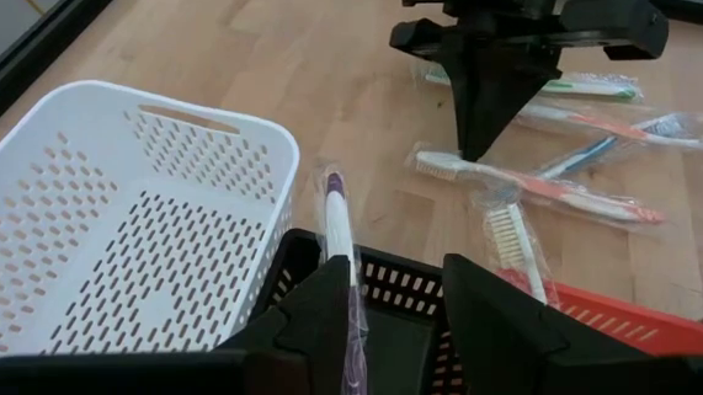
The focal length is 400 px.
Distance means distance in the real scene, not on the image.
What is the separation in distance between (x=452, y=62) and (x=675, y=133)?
209 mm

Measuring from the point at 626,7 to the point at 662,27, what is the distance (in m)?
0.037

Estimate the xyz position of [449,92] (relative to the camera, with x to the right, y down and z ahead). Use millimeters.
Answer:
(85, -90, 341)

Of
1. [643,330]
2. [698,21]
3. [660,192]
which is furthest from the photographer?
[698,21]

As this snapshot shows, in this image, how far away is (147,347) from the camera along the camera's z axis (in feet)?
0.756

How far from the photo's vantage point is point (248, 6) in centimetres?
38.9

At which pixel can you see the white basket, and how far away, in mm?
(33, 183), 216 mm

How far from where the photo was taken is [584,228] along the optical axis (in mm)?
281

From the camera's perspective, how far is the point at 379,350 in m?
0.237

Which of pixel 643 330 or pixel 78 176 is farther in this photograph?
pixel 78 176

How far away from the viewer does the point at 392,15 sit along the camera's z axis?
0.389m

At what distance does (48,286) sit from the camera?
0.781 ft

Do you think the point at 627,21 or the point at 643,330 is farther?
the point at 643,330

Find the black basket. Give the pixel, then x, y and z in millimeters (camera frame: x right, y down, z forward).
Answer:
(409, 295), at (34, 58, 235)

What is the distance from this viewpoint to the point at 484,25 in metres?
0.243

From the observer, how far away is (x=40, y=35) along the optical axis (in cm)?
33.6

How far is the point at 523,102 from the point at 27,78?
38.8cm

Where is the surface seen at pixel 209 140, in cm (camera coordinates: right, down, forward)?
(-8.2, -3.3, 23.3)

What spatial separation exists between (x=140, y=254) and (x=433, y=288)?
0.187m

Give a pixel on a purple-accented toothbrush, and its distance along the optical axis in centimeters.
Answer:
(334, 219), 20.5 centimeters
